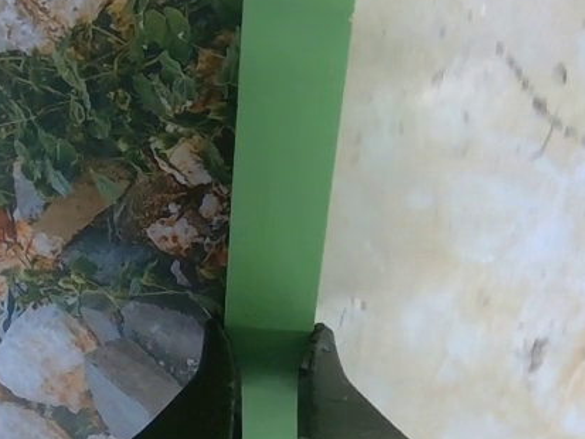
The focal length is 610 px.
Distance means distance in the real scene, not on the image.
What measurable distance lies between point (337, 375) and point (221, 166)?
55 millimetres

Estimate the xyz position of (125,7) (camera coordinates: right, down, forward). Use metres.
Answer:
(-0.034, -0.043, 0.127)

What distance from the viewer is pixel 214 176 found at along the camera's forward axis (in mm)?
139

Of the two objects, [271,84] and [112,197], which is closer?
[271,84]

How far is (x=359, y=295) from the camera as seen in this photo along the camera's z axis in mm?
159

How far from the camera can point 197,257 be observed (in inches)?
5.73

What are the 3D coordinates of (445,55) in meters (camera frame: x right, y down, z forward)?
(0.033, -0.036, 0.138)

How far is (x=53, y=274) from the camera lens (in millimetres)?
150

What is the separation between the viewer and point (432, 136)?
0.144 meters

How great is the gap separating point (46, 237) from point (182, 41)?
0.058 meters

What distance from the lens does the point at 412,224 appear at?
15.2cm

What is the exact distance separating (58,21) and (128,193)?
1.52 inches

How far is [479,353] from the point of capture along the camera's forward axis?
0.543ft

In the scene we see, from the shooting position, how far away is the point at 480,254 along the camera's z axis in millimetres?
155

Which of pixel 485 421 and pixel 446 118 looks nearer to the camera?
pixel 446 118

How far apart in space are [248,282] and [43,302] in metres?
0.059

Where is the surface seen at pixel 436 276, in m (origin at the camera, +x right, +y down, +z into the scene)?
(0.037, 0.015, 0.157)

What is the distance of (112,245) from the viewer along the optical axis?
0.480 ft

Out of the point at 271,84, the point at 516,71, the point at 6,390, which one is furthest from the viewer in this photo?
the point at 6,390

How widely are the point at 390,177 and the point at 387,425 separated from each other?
0.072 metres

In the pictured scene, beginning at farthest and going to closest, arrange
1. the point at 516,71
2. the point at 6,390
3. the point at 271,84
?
the point at 6,390
the point at 516,71
the point at 271,84

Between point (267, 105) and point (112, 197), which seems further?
point (112, 197)

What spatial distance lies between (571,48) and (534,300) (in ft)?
0.205
